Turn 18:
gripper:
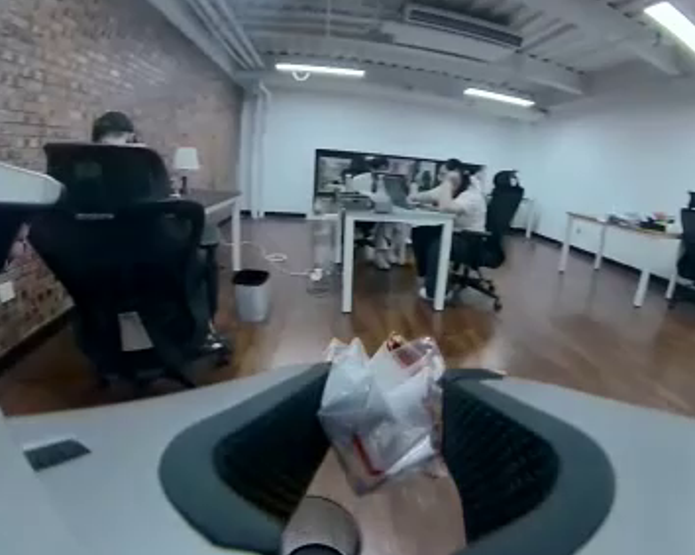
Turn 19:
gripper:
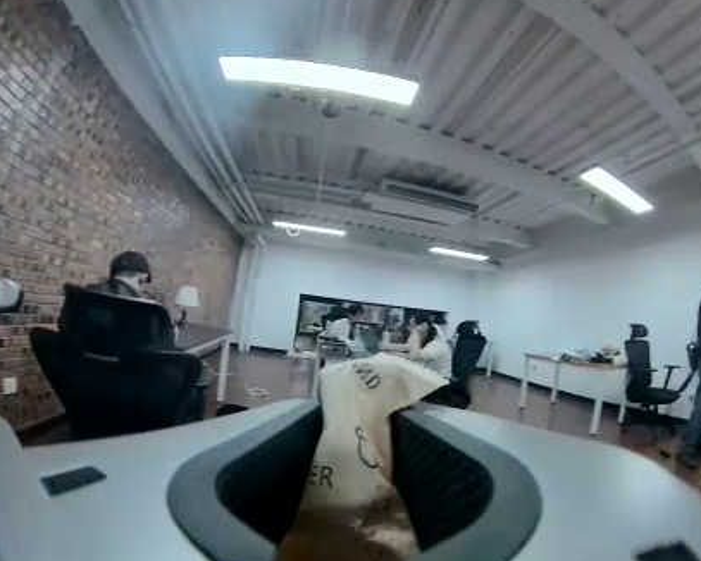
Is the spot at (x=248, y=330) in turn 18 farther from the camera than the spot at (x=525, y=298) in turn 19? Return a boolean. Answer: false
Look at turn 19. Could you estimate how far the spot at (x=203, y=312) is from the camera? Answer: approx. 3.56 meters
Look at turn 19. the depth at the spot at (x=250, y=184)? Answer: approx. 3.46 meters
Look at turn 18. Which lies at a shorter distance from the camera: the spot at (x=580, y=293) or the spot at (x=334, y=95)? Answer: the spot at (x=580, y=293)
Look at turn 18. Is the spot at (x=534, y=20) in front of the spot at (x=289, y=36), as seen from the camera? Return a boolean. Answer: true
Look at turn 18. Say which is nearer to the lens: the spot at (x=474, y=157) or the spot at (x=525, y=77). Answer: the spot at (x=525, y=77)
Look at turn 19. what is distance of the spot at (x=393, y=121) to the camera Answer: approx. 2.19 meters
